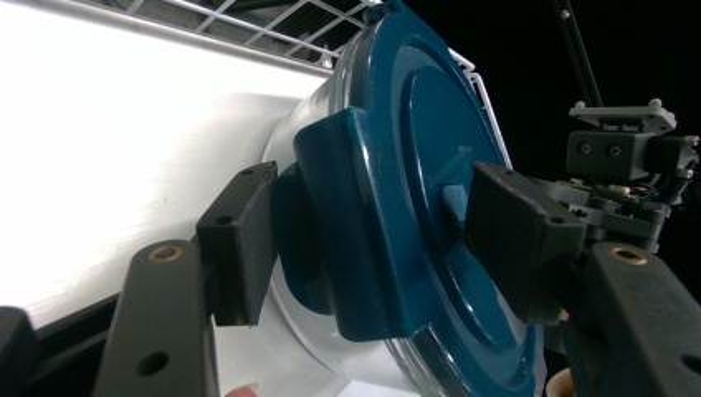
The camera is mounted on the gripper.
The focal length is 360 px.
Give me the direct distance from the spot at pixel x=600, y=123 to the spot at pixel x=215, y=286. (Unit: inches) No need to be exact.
12
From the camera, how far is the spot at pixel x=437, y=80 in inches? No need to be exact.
5
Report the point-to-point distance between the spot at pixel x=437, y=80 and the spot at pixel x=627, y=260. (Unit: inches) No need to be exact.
3
